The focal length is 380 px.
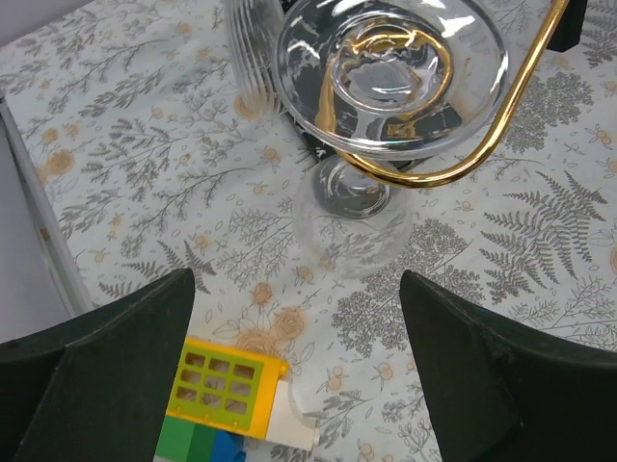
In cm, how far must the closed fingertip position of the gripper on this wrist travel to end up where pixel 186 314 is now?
4.4

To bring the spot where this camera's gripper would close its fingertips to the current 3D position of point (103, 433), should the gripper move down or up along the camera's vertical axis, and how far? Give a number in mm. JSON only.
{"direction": "down", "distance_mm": 26}

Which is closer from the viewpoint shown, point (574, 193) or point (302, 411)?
point (302, 411)

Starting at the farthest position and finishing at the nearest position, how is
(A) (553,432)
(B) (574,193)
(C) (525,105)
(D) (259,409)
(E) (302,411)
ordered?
(C) (525,105), (B) (574,193), (E) (302,411), (D) (259,409), (A) (553,432)

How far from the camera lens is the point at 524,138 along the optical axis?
0.389 metres

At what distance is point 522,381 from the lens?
0.069 meters

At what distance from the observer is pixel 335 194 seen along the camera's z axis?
1.268 ft

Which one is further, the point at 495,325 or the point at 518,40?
the point at 518,40

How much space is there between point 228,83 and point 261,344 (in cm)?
28.9

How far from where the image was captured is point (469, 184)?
38.1 centimetres

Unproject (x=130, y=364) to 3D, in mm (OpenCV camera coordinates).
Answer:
(-43, 33, 95)

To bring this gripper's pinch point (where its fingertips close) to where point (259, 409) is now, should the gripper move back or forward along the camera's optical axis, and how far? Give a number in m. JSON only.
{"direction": "forward", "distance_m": 0.160}

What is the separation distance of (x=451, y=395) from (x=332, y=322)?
0.258 meters

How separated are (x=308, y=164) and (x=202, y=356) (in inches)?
8.42

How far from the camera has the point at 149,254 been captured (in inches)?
15.10

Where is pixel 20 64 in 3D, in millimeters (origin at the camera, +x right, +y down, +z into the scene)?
(-341, -206, 454)

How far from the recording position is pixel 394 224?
375 millimetres

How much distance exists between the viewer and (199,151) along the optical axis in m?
0.409

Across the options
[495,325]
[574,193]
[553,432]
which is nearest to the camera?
[553,432]

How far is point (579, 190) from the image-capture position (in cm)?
37.2

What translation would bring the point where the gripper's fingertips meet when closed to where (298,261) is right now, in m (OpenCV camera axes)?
(-0.001, 0.008, 0.223)

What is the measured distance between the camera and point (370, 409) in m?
0.334

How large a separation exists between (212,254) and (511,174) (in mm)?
313

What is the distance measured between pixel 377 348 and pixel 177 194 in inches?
9.97

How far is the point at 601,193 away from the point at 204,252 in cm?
39.8

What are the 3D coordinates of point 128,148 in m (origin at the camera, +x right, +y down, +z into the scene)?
(-0.190, -0.095, 0.416)

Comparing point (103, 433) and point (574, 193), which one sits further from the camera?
point (574, 193)
